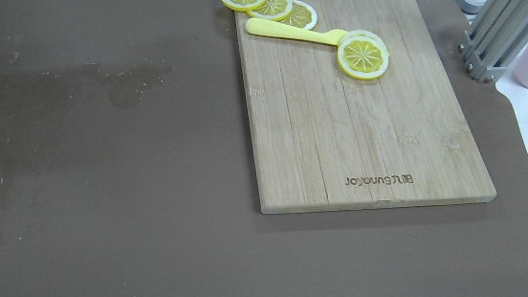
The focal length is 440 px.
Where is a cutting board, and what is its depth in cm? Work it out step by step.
Pixel: (341, 142)
Opposite edges: (245, 100), (452, 89)
Span in pixels = √((452 - 245)² + (100 - 89)²) = 207 px
Actual span ≈ 23.9 cm
Distance = focal length · actual span / span in pixels = 440 · 23.9 / 207 = 50.8 cm
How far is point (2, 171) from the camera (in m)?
0.444
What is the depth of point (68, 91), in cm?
49.7
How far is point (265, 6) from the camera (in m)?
0.544
